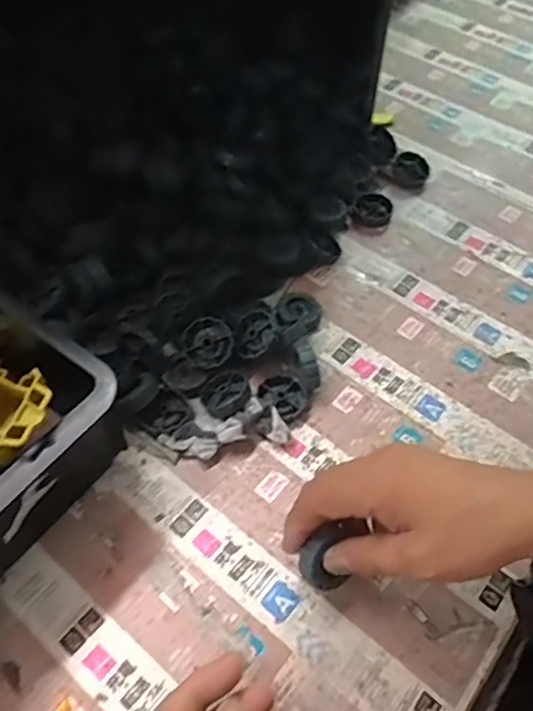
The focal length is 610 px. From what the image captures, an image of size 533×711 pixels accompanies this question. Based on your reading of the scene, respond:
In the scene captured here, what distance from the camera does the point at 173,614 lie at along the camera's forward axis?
39.1 centimetres

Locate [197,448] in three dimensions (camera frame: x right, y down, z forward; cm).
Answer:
(-5.1, 6.9, 45.0)

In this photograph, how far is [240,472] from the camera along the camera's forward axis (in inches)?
17.73

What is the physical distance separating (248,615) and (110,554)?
0.333ft

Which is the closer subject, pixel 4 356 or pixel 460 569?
pixel 460 569

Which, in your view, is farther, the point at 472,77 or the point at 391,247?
the point at 472,77

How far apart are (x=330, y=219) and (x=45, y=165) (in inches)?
9.95

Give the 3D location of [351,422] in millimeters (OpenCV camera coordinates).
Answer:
(66, 52, 475)

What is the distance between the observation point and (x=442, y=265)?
1.855 ft

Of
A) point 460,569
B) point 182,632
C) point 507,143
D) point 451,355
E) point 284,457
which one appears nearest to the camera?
point 460,569

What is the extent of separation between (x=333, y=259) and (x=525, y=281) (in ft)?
0.576

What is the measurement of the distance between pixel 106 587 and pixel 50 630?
1.58 inches

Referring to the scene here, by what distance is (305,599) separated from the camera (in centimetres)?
39.8

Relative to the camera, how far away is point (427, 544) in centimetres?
32.4

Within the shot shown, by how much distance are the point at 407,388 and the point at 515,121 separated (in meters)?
0.372

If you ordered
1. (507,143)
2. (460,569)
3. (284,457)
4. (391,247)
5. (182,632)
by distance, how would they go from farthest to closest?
(507,143)
(391,247)
(284,457)
(182,632)
(460,569)

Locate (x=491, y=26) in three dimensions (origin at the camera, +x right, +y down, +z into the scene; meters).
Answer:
(0.288, -0.422, 0.775)

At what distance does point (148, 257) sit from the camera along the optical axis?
1.749 feet

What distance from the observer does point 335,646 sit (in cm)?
38.1

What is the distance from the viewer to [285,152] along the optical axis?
567 millimetres

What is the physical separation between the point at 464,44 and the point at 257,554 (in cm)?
67.7

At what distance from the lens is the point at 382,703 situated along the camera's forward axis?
364 mm

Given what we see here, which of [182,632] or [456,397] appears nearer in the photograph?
[182,632]
